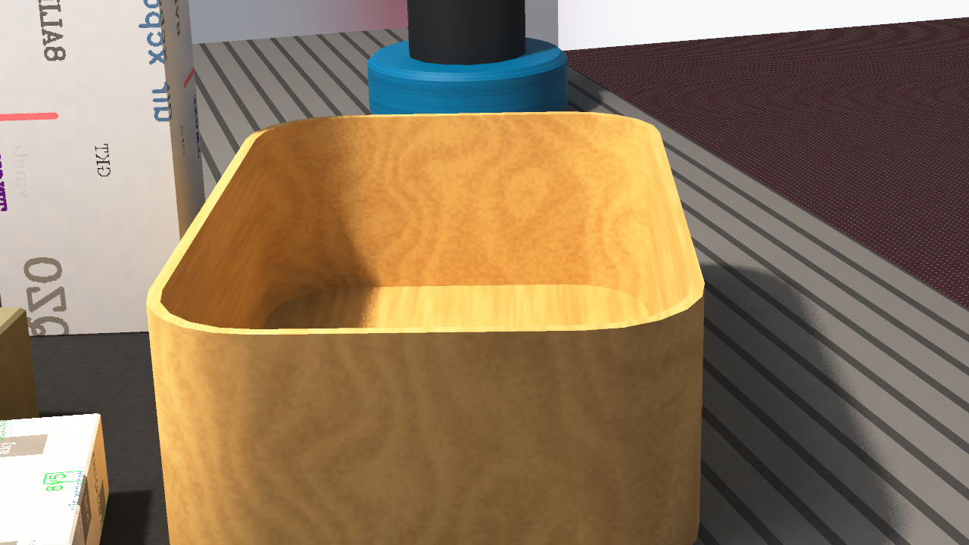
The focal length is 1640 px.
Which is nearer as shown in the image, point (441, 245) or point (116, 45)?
point (116, 45)

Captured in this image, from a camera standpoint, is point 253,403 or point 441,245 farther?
point 441,245

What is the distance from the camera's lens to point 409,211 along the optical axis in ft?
2.186

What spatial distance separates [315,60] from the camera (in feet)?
3.696

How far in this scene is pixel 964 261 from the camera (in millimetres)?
3293

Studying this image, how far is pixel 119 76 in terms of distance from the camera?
60.8 centimetres

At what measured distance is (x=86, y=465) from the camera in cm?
46.8

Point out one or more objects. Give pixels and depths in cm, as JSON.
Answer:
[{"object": "bin", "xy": [434, 393], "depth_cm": 43.6}]

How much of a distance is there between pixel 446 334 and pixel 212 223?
139mm

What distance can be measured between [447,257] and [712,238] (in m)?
0.136

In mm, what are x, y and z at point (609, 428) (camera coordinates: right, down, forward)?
(34, 42, 439)

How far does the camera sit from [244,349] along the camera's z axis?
1.422ft

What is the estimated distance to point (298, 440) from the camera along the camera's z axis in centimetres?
44.1

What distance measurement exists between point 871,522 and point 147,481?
0.735 feet

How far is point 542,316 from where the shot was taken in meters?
0.640

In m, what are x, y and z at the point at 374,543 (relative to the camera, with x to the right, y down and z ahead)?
(-0.030, 0.075, 0.451)

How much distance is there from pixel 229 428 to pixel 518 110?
1.671ft

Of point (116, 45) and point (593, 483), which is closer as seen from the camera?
point (593, 483)
